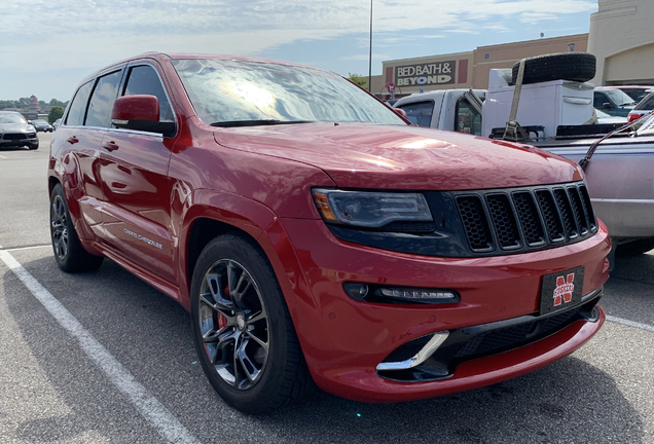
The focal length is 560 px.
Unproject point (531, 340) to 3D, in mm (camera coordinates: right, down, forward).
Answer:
(897, 522, 2463)

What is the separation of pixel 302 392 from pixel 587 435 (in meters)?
1.26

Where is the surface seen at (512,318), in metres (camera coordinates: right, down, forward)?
(0.73, 0.38, 2.22)

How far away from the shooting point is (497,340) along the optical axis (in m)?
2.31

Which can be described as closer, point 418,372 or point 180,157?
point 418,372

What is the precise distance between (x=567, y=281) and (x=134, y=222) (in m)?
2.48

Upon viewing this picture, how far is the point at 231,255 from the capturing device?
2514mm

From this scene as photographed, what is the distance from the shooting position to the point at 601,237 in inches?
108

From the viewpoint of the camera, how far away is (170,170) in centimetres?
302

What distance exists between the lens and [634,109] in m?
11.1

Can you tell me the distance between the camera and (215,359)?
2.75 meters

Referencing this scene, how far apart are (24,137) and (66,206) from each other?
22047mm

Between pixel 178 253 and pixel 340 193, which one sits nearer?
pixel 340 193

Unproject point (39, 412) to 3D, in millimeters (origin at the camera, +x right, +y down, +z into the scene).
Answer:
(-1359, 902, 2650)

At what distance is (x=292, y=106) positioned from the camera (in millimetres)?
3436

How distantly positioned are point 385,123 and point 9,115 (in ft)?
85.5

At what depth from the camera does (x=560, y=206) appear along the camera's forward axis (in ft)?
8.54

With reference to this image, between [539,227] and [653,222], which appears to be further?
[653,222]

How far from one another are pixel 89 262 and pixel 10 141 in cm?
2214

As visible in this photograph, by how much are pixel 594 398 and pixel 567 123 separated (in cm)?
376

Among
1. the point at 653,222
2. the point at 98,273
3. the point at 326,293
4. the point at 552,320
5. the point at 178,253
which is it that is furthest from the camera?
the point at 98,273

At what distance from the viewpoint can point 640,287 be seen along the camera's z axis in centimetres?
466

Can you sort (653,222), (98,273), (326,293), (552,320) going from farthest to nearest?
1. (98,273)
2. (653,222)
3. (552,320)
4. (326,293)
